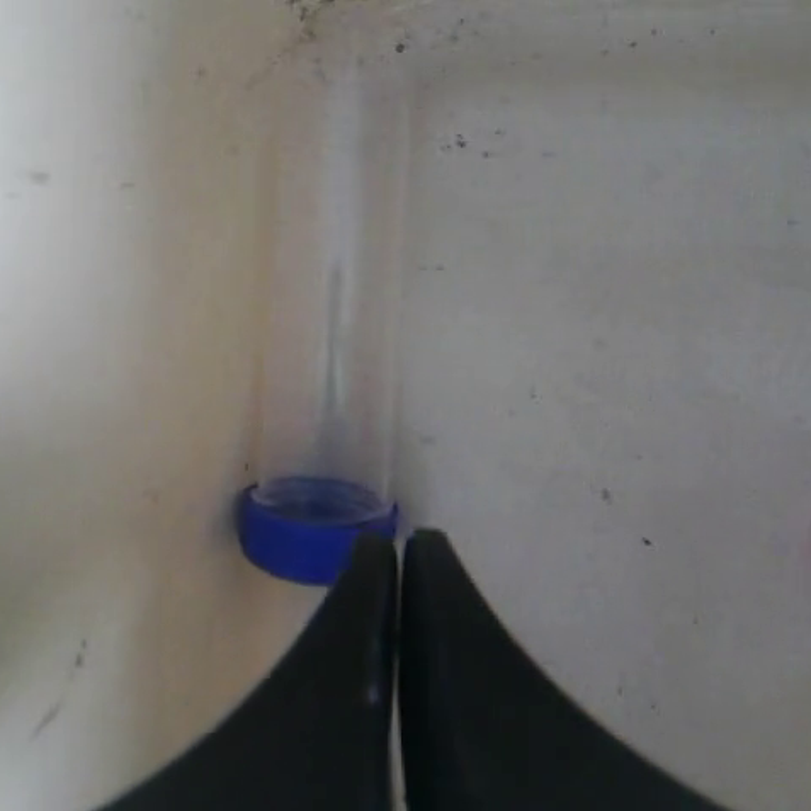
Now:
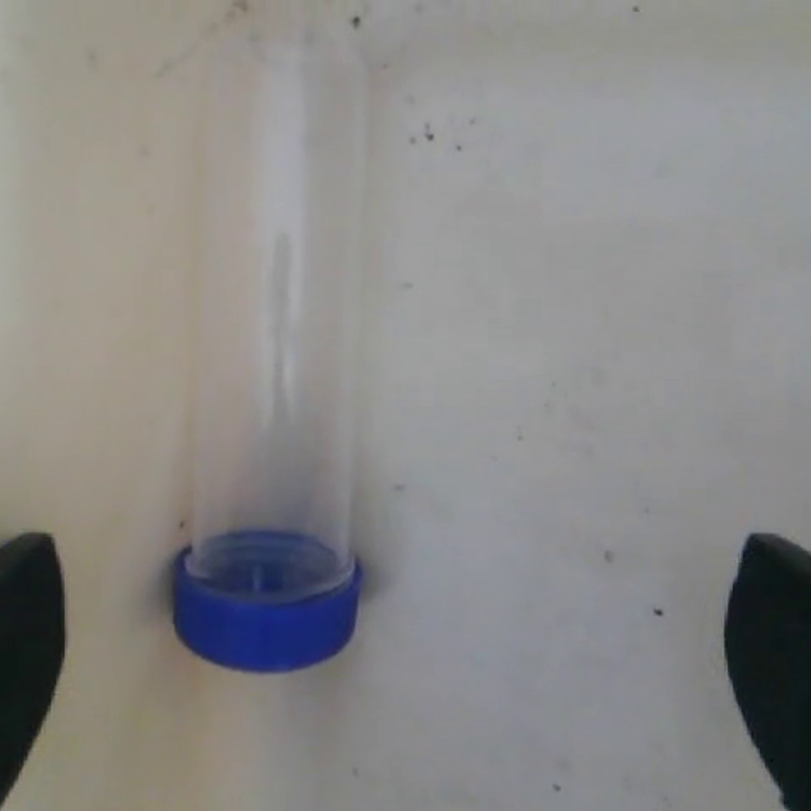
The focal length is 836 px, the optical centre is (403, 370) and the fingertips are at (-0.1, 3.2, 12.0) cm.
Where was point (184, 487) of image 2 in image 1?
[249, 439]
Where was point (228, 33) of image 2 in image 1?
[298, 54]
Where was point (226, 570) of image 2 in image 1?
[287, 504]
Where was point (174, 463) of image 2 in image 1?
[243, 416]
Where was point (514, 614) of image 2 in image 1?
[524, 542]
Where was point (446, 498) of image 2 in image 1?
[468, 447]
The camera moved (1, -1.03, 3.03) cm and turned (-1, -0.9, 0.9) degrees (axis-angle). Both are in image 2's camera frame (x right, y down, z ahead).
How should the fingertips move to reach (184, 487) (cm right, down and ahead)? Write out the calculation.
Match in image 1: (249, 439)
Lens distortion: small
Corrected for the turn = (249, 439) rotated by (1, 0.9, -0.9) degrees = (264, 426)
Disparity in x = 264 - 184 = 80 px
Pixels from centre = 264 - 403 = -139 px
Depth = (focal length × move right - pixels from centre × move ahead) / disparity = (836 × 1 - (-139) × 3.03) / 80 = (836 - (-421.17)) / 80 = 1257.17 / 80 = 15.7 cm
Right of the camera = (x - centre x) × depth / focal length = (184 - 403) × 15.7 / 836 = -4.1 cm
Down from the camera = (y - centre y) × depth / focal length = (487 - 370) × 15.7 / 836 = 2.2 cm
Offset = (right, down, depth) - fingertips = (-4.1, 2.2, 15.7) - (-0.1, 3.2, 12.0) = (-4.0, -1.0, 3.7) cm
Between the fingers? no
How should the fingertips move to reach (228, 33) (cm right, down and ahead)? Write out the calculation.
Match in image 1: (298, 54)
Lens distortion: small
Corrected for the turn = (298, 54) rotated by (1, 0.9, -0.9) degrees = (306, 39)
Disparity in x = 306 - 228 = 78 px
Pixels from centre = 306 - 403 = -97 px
Depth = (focal length × move right - pixels from centre × move ahead) / disparity = (836 × 1 - (-97) × 3.03) / 78 = (836 - (-293.91)) / 78 = 1129.91 / 78 = 14.5 cm
Right of the camera = (x - centre x) × depth / focal length = (228 - 403) × 14.5 / 836 = -3.0 cm
Down from the camera = (y - centre y) × depth / focal length = (33 - 370) × 14.5 / 836 = -5.8 cm
Offset = (right, down, depth) - fingertips = (-3.0, -5.8, 14.5) - (-0.1, 3.2, 12.0) = (-2.9, -9.0, 2.5) cm
Between the fingers? no
